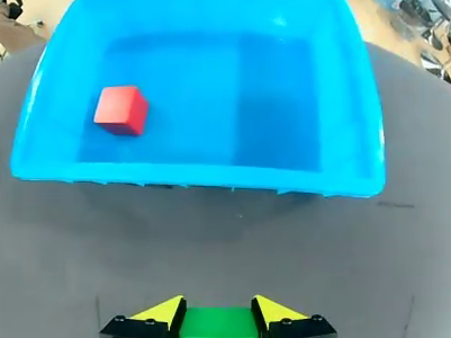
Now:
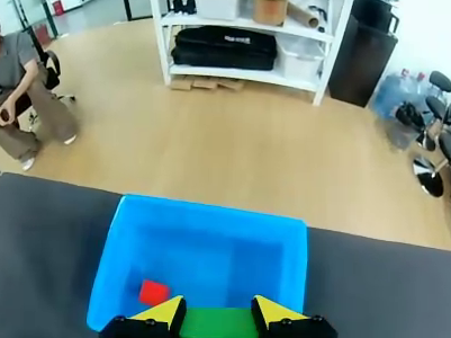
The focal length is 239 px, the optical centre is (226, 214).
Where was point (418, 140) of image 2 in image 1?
[424, 36]
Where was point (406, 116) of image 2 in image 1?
[411, 8]
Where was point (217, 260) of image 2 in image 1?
[216, 57]
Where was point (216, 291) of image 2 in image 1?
[219, 95]
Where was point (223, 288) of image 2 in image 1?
[229, 91]
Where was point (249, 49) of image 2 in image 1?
out of view
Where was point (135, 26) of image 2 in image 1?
out of view
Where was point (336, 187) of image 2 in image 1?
hidden
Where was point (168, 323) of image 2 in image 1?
on the gripper
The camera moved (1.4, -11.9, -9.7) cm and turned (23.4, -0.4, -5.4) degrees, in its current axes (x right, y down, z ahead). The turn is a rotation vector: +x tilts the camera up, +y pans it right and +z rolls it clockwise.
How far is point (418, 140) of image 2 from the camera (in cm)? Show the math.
Match in image 1: (424, 36)
Lens distortion: too large to triangulate
Depth by eye ≈ 144.8 cm
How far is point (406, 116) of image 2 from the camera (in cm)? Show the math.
Match in image 1: (411, 8)
Lens distortion: too large to triangulate
Depth by eye ≈ 117.3 cm
